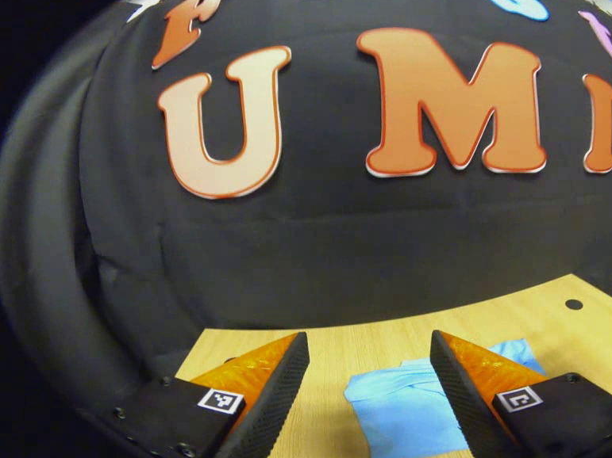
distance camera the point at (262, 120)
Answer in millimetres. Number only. 400
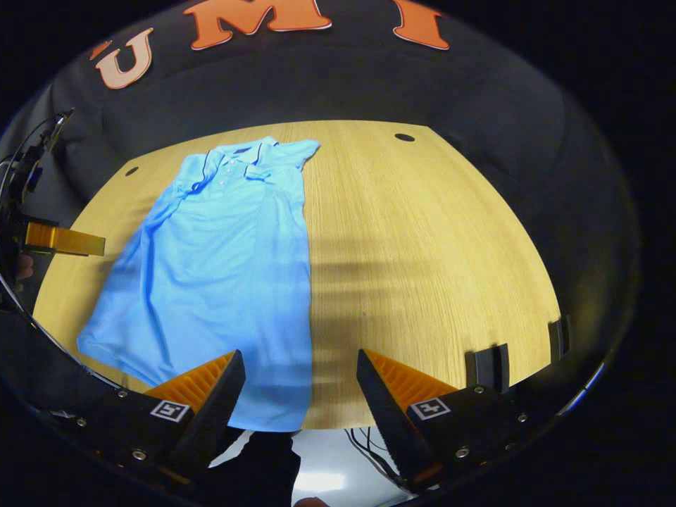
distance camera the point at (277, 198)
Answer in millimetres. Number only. 301
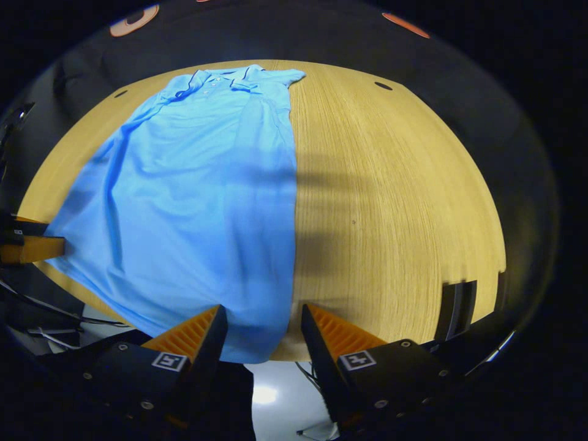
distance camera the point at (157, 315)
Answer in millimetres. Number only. 107
